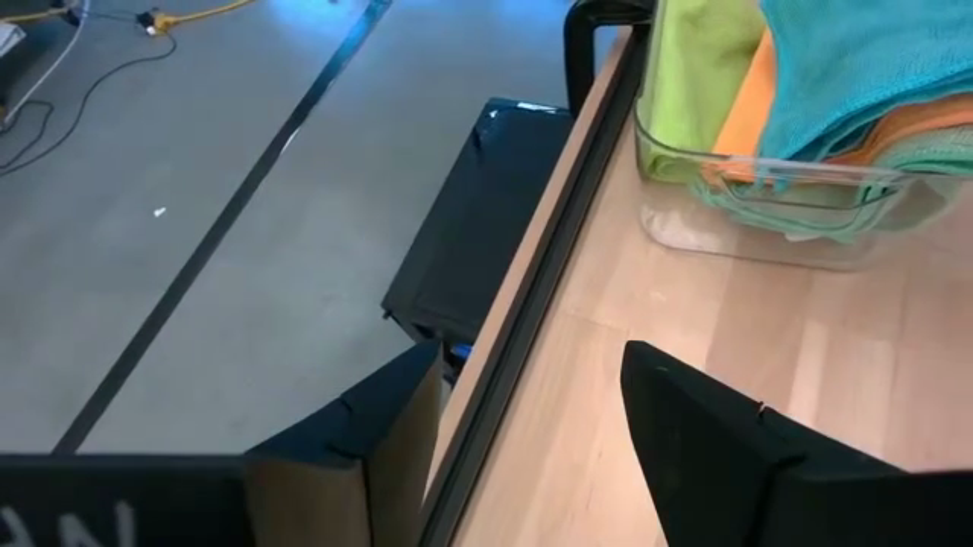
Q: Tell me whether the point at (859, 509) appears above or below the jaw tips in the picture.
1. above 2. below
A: 2
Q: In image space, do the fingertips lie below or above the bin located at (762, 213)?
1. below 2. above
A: 1
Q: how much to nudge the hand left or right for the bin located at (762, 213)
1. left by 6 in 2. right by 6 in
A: 2
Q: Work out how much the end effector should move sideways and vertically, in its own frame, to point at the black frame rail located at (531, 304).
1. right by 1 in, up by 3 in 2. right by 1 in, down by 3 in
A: 2
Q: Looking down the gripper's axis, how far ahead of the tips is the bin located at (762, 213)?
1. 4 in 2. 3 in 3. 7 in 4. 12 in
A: 3
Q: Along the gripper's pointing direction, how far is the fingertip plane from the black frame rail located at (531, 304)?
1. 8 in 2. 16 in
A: 1
